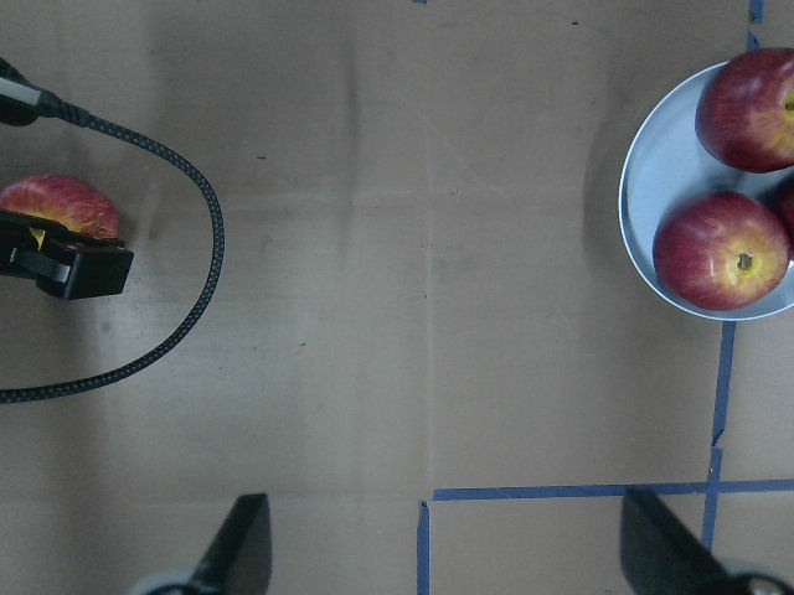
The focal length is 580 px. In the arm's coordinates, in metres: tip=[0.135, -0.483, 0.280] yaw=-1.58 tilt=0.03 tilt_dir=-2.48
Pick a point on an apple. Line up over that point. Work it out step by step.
Apple: pixel (721, 247)
Spot straight below the gripper: (411, 327)
Error right in the image ≈ 0.195 m
Error up in the image ≈ 0.061 m
Image right, in the arm's axes = (cos(yaw), sin(yaw)) = (cos(-1.58), sin(-1.58)) = (-0.009, -1.000)
Image up, in the arm's axes = (-sin(yaw), cos(yaw)) = (1.000, -0.009)
Move = error right × image right + error up × image up = 0.195 × (-0.009, -1.000) + 0.061 × (1.000, -0.009) = (0.059, -0.196) m
Goal = tip + move = (0.135, -0.483) + (0.059, -0.196) = (0.194, -0.679) m
Distance to move = √(0.059² + (-0.196)²) = 0.205 m
Lined up to begin with (within 0.02 m)? 0.205 ≥ 0.02, so no
